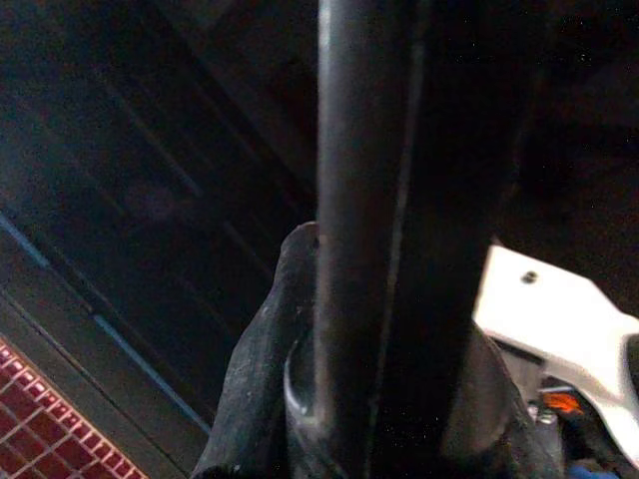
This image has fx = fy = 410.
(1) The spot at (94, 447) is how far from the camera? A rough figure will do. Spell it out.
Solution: Fifty-five centimetres.
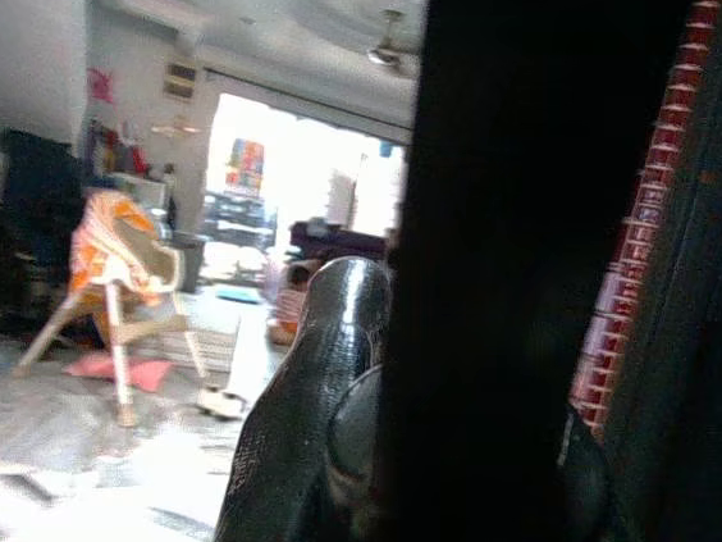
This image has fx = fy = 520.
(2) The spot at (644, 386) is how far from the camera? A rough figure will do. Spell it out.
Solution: Fifty-five centimetres.
